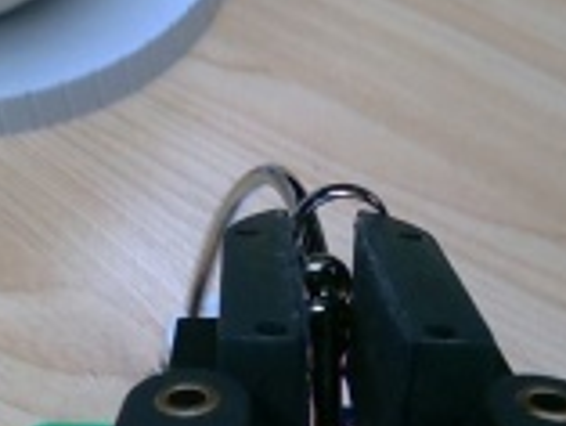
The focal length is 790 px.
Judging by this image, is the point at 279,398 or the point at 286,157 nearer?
the point at 279,398

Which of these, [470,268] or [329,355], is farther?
[470,268]

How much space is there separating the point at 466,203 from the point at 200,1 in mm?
106

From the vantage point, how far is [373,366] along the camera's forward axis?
0.293ft

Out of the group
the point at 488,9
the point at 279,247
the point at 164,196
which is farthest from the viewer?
the point at 488,9

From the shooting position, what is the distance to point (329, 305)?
105 mm

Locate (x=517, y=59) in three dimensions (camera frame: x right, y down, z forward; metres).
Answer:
(0.078, -0.051, 0.267)

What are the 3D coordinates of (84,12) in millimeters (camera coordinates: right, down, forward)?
(-62, -63, 247)

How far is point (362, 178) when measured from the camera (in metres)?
0.235

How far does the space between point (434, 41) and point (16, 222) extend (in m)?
0.149

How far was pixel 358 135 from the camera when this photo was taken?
24.4cm

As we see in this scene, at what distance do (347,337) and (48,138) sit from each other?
15.9 cm

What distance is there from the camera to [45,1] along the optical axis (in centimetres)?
24.8

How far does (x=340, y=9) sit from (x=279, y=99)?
4.8 centimetres

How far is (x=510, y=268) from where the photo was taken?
0.220 metres

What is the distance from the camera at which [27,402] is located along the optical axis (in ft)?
0.621

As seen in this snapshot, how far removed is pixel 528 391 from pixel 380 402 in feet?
0.055

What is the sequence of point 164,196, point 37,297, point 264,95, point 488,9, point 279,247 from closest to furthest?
point 279,247 < point 37,297 < point 164,196 < point 264,95 < point 488,9

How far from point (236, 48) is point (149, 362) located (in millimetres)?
114

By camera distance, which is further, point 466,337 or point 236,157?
point 236,157

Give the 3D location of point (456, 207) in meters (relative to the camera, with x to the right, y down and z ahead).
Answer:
(0.050, -0.001, 0.231)

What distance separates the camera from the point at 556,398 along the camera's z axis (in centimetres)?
7.4

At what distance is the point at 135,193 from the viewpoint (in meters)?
0.226
